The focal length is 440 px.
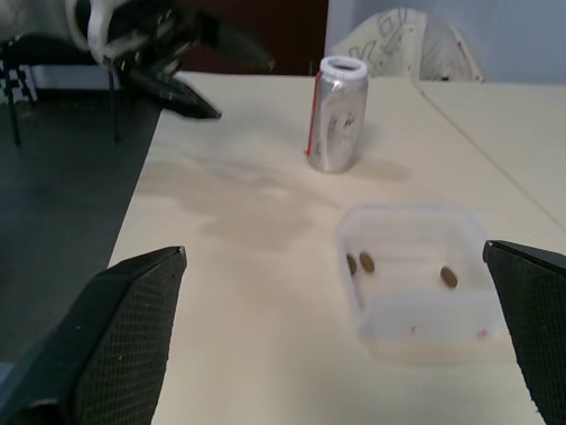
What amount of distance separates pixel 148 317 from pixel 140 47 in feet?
0.961

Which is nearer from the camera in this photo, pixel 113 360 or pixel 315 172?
pixel 113 360

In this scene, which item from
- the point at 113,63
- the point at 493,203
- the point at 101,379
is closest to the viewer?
the point at 101,379

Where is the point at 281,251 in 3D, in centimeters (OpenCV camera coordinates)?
(0.0, 3.1, 35.6)

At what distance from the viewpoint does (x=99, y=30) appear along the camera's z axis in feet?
1.023

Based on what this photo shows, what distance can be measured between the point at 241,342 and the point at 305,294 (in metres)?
0.061

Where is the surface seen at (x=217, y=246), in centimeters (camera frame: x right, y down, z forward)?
(-5.2, 2.7, 36.0)

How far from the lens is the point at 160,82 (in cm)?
32.1

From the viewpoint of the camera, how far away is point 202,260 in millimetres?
345

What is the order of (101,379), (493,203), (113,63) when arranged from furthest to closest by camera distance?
(493,203)
(113,63)
(101,379)

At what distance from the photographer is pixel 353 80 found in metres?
0.409

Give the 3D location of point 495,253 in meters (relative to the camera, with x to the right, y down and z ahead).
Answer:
(0.048, 0.009, 0.097)

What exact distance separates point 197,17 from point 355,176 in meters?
0.220

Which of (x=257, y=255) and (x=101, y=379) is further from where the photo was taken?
(x=257, y=255)

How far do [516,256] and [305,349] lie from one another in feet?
0.672

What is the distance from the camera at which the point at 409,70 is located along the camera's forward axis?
1268 millimetres

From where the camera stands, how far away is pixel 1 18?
334 mm

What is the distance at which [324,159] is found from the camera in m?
0.464

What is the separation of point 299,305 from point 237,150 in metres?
0.246

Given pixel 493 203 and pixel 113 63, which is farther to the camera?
pixel 493 203

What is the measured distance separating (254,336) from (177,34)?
0.757ft

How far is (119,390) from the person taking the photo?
0.068 meters

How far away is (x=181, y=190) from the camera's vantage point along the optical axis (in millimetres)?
430
